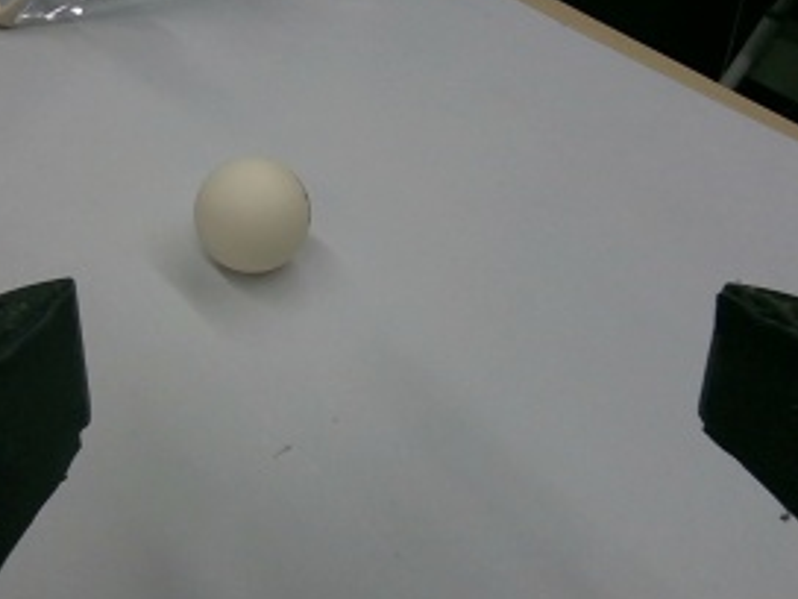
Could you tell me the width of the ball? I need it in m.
0.038 m.

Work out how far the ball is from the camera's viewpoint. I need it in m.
0.204 m.

